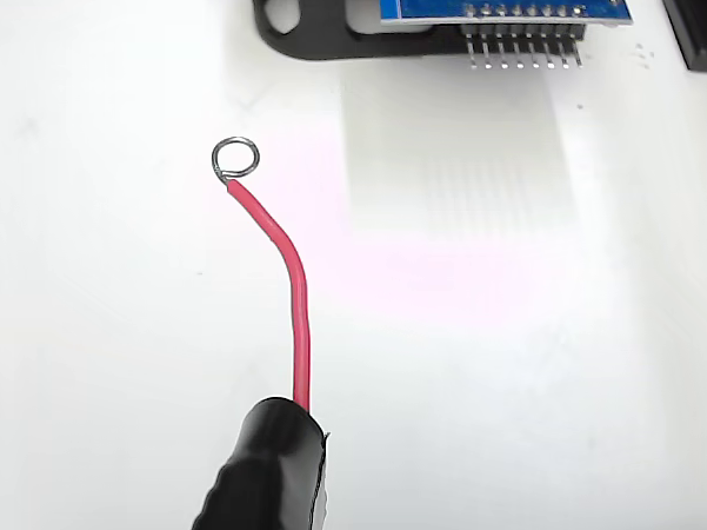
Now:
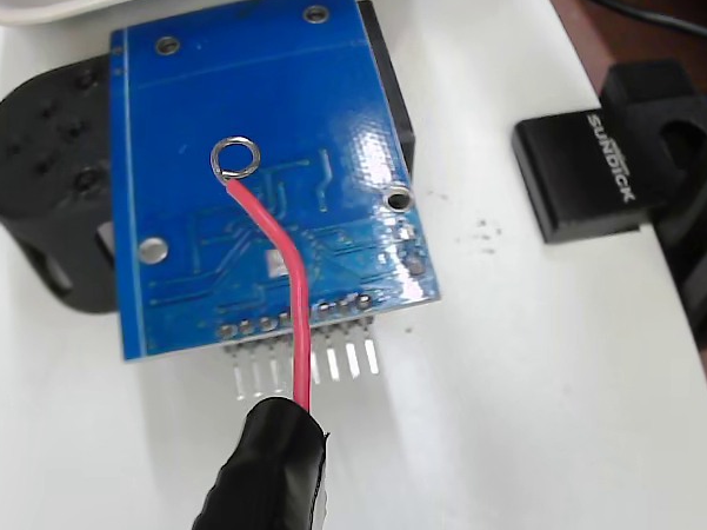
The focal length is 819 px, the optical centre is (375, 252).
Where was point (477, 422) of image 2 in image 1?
[632, 181]
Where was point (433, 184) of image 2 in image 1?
hidden
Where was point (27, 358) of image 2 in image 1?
[232, 89]
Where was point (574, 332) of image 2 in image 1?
out of view
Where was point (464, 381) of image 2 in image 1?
[622, 149]
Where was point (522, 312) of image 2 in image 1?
[669, 111]
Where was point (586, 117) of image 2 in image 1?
out of view
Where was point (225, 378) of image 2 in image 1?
[421, 118]
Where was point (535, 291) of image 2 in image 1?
[680, 99]
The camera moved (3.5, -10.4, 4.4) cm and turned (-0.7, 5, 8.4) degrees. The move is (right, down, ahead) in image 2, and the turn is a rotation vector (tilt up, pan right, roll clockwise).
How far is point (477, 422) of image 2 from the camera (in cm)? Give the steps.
Same point in image 1: (632, 181)
Lens distortion: too large to triangulate
Estimated depth ~ 27.4 cm
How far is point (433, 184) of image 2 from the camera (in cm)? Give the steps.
Same point in image 1: hidden, so can't triangulate
Estimated depth ~ 31.8 cm
